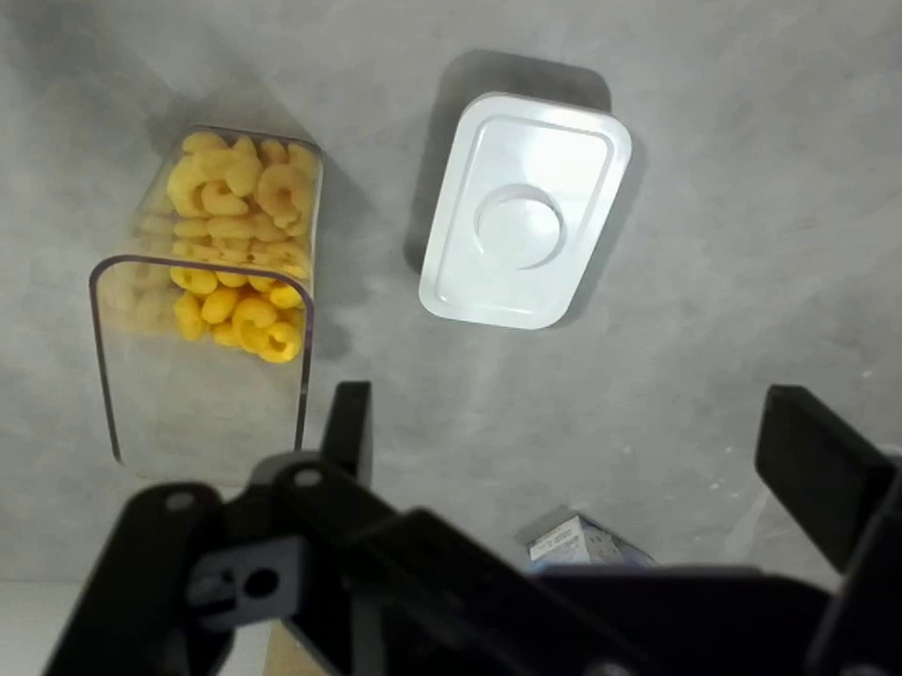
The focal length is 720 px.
Input: Ignore everything else; how wide is the white lid located at (539, 151)?
Output: 10.6 cm
